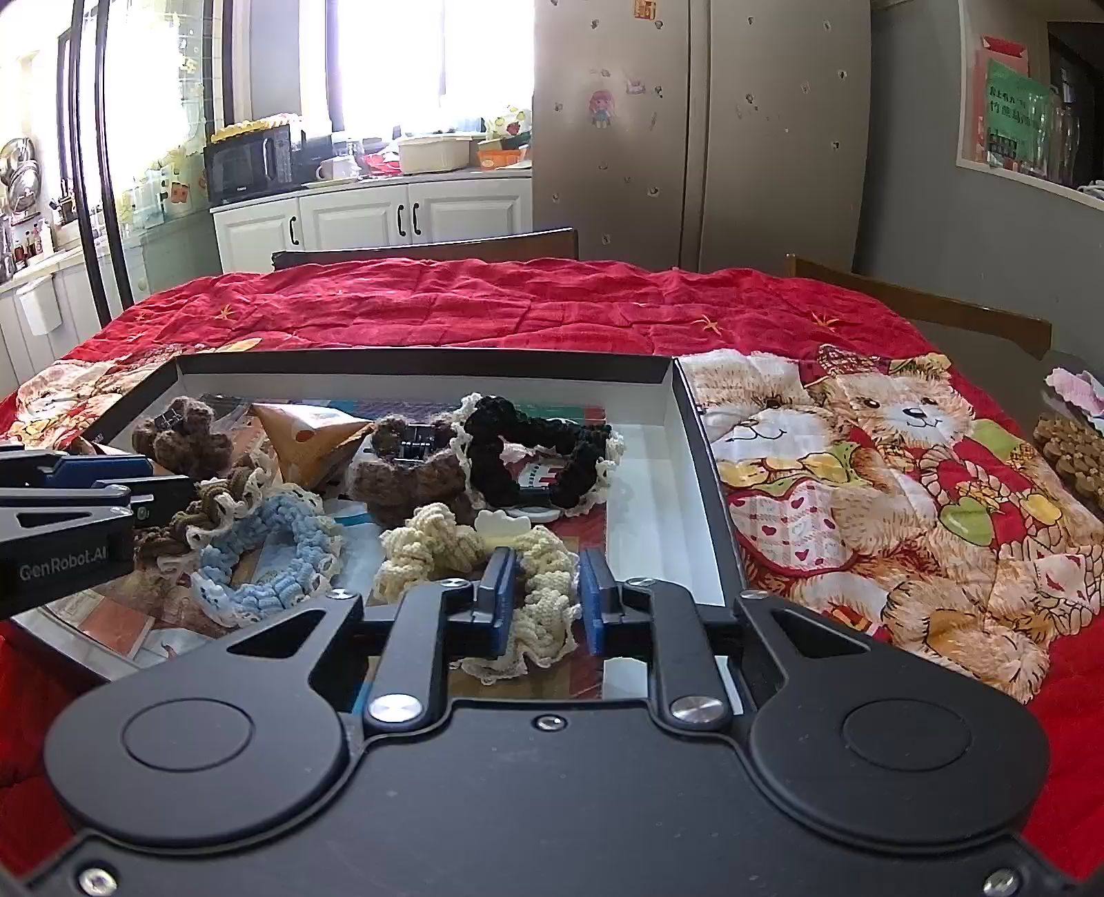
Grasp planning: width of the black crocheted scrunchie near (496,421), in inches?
2.0 inches.

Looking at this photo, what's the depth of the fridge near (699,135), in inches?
43.6 inches.

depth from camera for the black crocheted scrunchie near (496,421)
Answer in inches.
8.0 inches.

